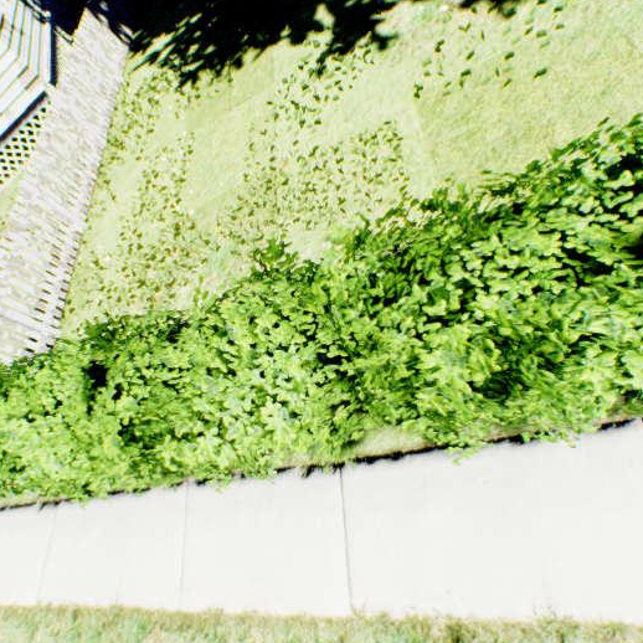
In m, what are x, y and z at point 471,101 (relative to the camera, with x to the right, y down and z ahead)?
(1.69, -2.50, 4.87)

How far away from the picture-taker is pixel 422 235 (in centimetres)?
234

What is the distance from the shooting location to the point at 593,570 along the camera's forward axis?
2.55m

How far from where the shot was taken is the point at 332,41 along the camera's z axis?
6.74 metres

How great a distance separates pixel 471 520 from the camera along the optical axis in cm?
293

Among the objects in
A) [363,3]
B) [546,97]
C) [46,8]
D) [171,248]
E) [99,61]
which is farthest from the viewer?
[46,8]

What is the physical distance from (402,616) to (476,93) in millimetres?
5315

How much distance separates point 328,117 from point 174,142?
352 cm

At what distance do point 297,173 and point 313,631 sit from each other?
5.22 metres

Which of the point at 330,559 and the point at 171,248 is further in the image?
the point at 171,248

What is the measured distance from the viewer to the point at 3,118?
1034 cm

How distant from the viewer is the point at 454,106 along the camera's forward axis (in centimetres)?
495

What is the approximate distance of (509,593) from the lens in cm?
265

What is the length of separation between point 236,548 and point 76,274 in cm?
612

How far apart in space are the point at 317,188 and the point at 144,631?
5.38m

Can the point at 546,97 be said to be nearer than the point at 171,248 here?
Yes

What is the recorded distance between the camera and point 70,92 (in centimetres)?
864

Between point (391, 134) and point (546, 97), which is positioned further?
point (391, 134)

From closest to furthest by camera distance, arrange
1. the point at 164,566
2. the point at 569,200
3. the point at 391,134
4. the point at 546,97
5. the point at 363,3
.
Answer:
the point at 569,200 → the point at 164,566 → the point at 546,97 → the point at 391,134 → the point at 363,3

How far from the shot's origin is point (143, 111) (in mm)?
9083

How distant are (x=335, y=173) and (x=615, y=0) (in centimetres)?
327

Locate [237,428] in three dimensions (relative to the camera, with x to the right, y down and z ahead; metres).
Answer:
(-0.50, 0.63, 2.26)

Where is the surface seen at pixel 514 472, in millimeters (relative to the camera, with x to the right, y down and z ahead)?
(1409, 1118, 2959)
